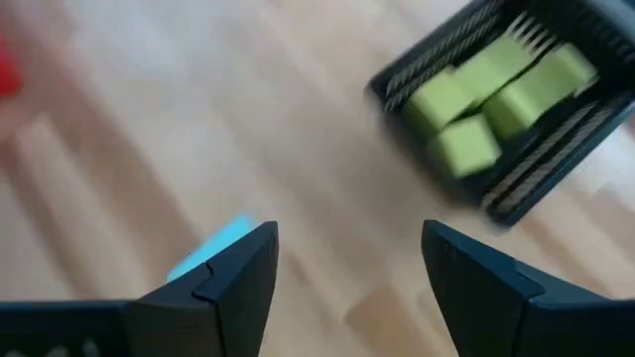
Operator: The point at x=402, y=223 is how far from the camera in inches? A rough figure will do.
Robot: 9 inches
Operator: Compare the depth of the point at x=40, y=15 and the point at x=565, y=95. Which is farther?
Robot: the point at x=40, y=15
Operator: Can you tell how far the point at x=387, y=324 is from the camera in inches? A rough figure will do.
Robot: 8 inches
